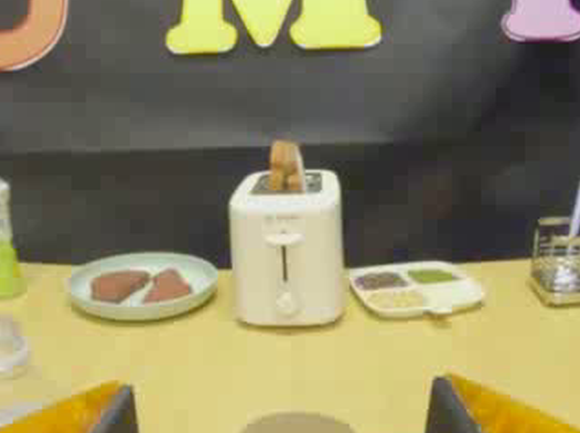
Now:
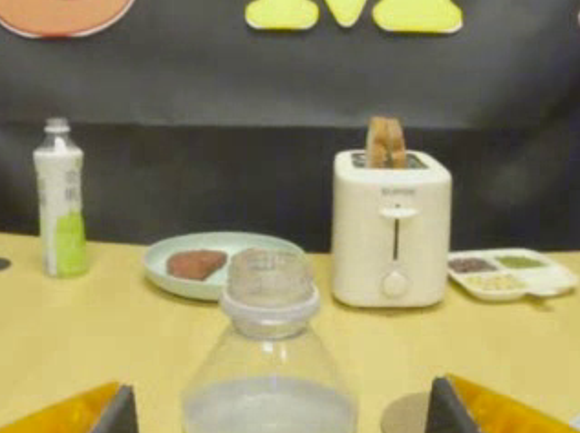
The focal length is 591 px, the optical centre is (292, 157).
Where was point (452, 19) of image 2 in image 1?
[371, 33]
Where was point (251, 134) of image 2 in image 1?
[179, 156]
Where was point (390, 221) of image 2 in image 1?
[277, 247]
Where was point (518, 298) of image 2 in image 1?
[418, 316]
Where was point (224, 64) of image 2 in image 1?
[149, 90]
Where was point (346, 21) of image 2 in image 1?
[264, 41]
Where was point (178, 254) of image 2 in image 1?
[101, 276]
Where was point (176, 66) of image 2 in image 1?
[105, 94]
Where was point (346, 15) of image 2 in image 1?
[264, 35]
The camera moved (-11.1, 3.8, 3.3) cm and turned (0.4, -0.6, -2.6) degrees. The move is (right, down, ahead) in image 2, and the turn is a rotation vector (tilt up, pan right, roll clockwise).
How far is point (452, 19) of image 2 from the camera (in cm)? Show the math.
Same point in image 1: (371, 33)
Lens distortion: too large to triangulate
Depth ≈ 89.9 cm
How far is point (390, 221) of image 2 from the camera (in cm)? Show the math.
Same point in image 1: (277, 247)
Lens distortion: too large to triangulate
Depth ≈ 59.5 cm
